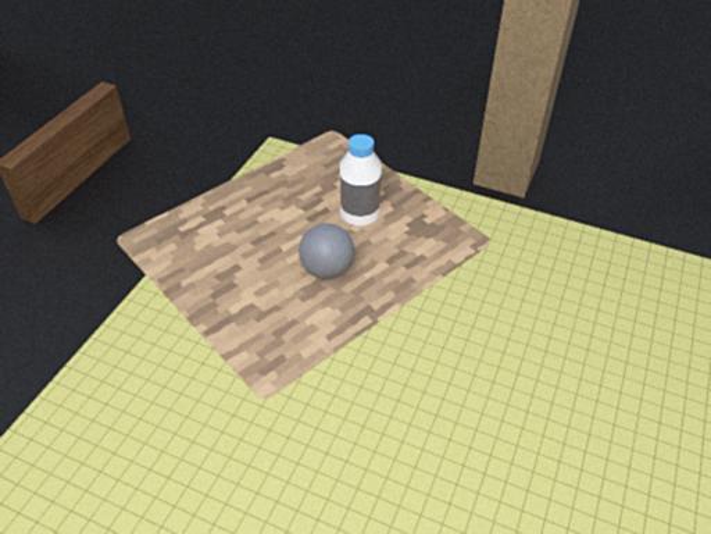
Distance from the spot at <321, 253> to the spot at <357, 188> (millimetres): 115 mm
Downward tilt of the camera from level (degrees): 46°
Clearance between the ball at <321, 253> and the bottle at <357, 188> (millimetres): 56 mm
